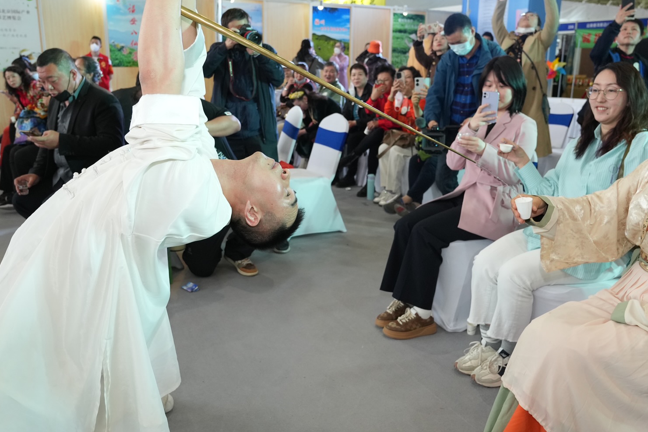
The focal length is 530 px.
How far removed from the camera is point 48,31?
9.12 meters

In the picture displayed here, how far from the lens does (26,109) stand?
4098 mm

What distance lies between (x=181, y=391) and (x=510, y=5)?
7194mm

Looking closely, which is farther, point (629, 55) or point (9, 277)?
point (629, 55)

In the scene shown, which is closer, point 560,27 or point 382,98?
point 382,98

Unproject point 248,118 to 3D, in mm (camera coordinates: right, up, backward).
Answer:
(-550, 710, -3881)

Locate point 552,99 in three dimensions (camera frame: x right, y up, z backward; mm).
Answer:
(2416, 1231, -5657)

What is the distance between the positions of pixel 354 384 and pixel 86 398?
1.30 m

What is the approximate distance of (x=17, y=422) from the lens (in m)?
1.04

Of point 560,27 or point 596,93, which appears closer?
point 596,93

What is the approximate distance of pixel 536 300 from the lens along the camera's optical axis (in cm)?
213

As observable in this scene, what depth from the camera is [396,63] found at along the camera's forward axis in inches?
473

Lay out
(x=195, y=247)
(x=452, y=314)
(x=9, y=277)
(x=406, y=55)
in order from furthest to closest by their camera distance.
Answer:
(x=406, y=55) → (x=195, y=247) → (x=452, y=314) → (x=9, y=277)

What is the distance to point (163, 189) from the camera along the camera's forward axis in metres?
1.02

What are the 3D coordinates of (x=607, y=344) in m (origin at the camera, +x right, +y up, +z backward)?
(0.78, -0.35, -1.48)

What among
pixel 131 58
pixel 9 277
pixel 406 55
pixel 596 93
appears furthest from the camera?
pixel 406 55

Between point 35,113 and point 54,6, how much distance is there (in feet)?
20.9

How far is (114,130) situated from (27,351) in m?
2.29

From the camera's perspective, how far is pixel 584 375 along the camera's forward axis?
1469mm

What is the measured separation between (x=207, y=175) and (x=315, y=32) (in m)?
10.5

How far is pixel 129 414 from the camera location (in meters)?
1.19

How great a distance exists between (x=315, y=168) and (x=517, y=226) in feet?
7.48

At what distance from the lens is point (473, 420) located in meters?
1.97
